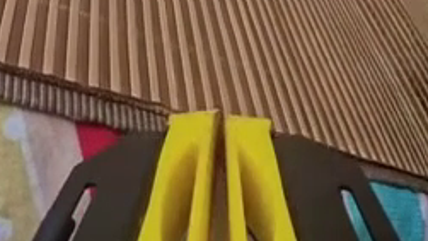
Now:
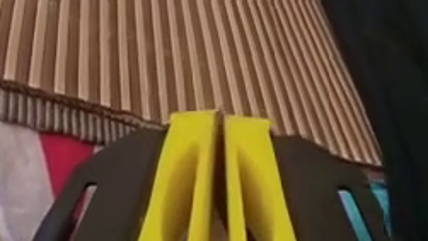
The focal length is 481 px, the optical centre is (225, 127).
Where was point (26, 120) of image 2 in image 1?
[64, 111]
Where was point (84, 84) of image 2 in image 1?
[116, 80]
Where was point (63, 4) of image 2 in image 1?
[93, 11]
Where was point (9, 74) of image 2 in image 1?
[48, 70]
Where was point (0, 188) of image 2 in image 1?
[40, 175]
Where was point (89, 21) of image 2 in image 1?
[116, 27]
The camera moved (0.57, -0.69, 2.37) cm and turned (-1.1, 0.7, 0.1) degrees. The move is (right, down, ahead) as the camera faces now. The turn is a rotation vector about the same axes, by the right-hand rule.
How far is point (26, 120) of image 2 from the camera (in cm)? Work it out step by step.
Same point in image 1: (64, 111)
Lens distortion: too large to triangulate
Estimated depth: about 19.3 cm
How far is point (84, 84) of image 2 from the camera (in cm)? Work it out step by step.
Same point in image 1: (116, 80)
Lens distortion: too large to triangulate
Estimated depth: about 22.1 cm
